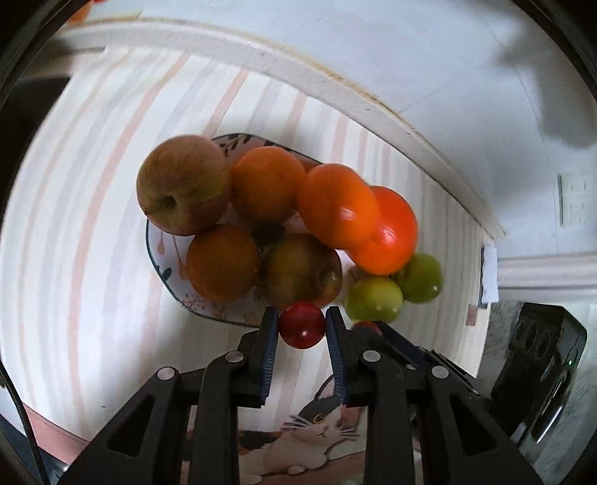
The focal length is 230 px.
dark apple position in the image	300,271
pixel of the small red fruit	302,325
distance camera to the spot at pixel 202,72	7 in.
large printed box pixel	Not visible.
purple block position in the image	Not found.
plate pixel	164,274
